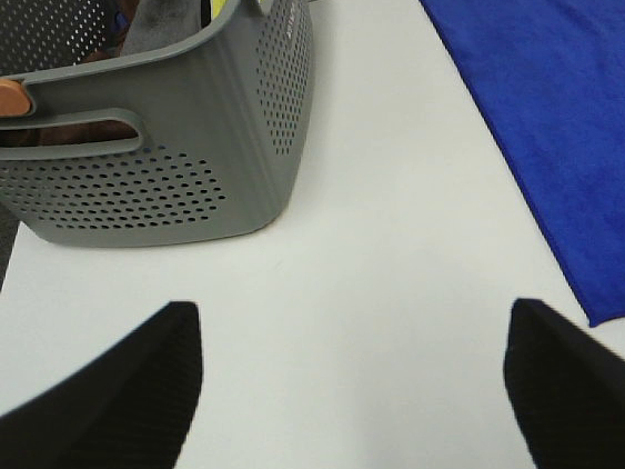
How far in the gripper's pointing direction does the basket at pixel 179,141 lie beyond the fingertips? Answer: 10 in
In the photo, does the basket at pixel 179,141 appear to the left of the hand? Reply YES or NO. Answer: YES
